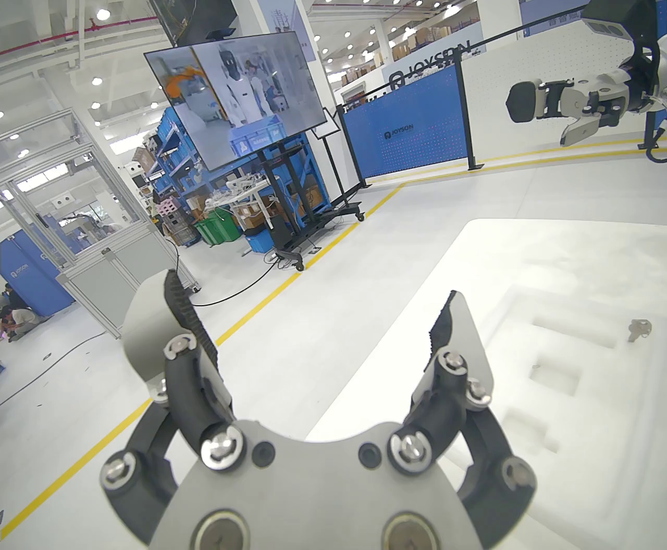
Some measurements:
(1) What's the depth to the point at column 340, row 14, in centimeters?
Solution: Roughly 366.7 cm.
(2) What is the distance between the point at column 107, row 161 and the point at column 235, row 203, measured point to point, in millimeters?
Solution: Roughly 1301 mm.
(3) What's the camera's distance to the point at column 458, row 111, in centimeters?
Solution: Roughly 251.1 cm.
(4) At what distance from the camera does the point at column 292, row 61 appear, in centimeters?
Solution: Roughly 217.4 cm.
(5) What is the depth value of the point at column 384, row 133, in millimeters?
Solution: Roughly 3201 mm.
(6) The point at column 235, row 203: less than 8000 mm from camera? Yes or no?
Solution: Yes.
